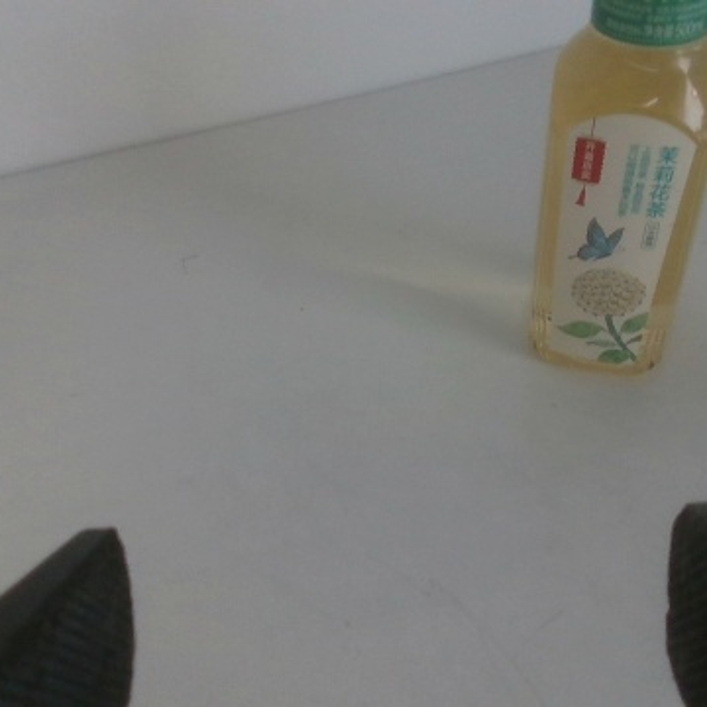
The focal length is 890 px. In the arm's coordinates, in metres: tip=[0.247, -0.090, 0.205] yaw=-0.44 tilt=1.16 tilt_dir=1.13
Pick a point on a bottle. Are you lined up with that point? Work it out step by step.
Bottle: pixel (643, 77)
Where the gripper would land if lowered vertically: below the picture
Offset right in the picture ~ 0.084 m
Offset up in the picture ~ 0.203 m
Picture right, in the arm's axes = (cos(yaw), sin(yaw)) = (cos(-0.44), sin(-0.44)) = (0.905, -0.426)
Picture up, in the arm's axes = (-sin(yaw), cos(yaw)) = (0.426, 0.905)
Move = offset right * picture right + offset up * picture up = 0.084 * (0.905, -0.426) + 0.203 * (0.426, 0.905) = (0.162, 0.148) m
Target = tip + move = (0.247, -0.090) + (0.162, 0.148) = (0.409, 0.058) m
Length of the move = sqrt(0.162**2 + 0.148**2) = 0.219 m
Lined up (within 0.02 m)? 0.219 >= 0.02, so no
